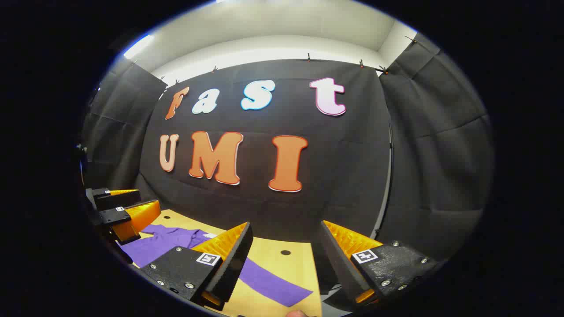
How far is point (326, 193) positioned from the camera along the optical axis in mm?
654

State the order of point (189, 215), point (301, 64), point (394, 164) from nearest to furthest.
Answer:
point (394, 164)
point (301, 64)
point (189, 215)

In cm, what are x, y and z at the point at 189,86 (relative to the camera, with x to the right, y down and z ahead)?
(-71.9, -66.2, 75.8)

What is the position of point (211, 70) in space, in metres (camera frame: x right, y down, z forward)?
(-0.550, -0.806, 0.762)

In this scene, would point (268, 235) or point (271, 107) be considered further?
point (268, 235)

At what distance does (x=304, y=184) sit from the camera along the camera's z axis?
0.658m

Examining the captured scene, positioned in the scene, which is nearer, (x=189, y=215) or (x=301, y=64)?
(x=301, y=64)

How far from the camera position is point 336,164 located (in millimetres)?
631

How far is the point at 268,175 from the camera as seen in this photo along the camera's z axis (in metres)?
0.667

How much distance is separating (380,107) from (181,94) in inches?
53.95

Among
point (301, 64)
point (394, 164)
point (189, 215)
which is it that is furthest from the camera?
point (189, 215)

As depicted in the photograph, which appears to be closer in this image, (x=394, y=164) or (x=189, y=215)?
(x=394, y=164)

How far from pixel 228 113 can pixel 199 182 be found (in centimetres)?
46.7

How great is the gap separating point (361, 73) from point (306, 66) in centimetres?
34.5

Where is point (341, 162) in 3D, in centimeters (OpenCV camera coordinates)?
(27.6, -0.2, 62.7)

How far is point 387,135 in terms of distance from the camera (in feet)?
1.907

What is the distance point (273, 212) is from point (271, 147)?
1.235 feet

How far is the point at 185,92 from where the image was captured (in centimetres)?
76.2

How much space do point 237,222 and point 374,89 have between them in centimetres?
120.3

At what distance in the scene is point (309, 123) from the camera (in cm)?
63.2

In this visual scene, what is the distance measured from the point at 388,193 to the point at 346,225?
298mm

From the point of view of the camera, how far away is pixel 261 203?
694 mm

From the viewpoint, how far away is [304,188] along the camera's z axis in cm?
66.1
